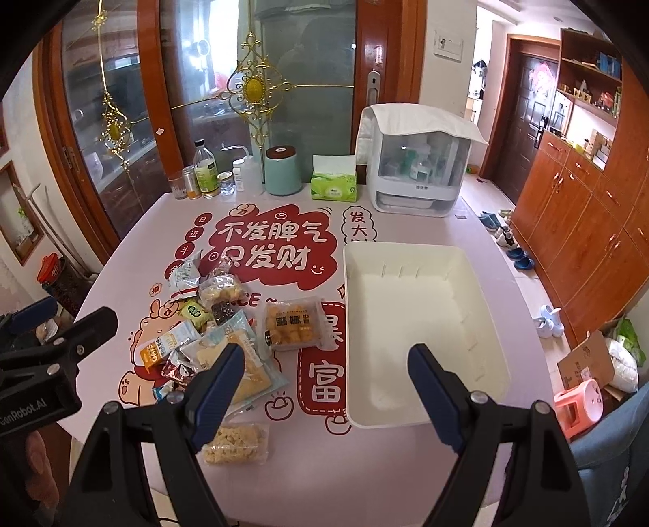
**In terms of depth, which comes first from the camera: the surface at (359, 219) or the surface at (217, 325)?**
the surface at (217, 325)

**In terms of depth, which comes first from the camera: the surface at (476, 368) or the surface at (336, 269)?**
the surface at (476, 368)

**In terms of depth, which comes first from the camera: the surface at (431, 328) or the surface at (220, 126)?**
the surface at (431, 328)

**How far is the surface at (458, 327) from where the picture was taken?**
roughly 41.5cm

